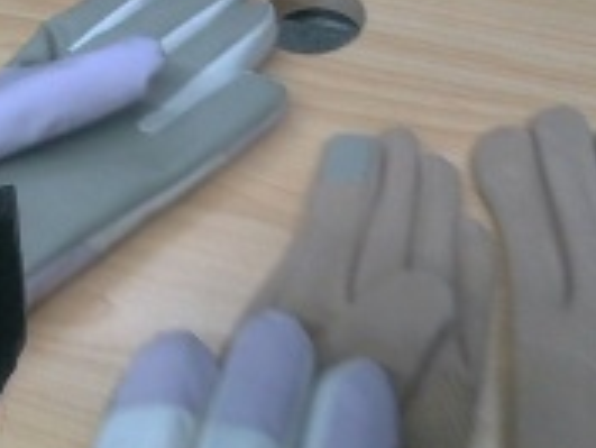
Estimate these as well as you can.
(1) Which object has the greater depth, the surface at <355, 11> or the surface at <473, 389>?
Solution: the surface at <355, 11>
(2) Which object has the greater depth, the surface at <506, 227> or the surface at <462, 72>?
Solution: the surface at <462, 72>
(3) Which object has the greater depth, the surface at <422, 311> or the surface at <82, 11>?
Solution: the surface at <82, 11>
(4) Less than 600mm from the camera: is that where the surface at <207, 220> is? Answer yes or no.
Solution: yes
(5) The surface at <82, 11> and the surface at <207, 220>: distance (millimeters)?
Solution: Around 115mm, point to point.
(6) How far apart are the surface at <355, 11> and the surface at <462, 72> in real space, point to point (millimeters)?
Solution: 61mm
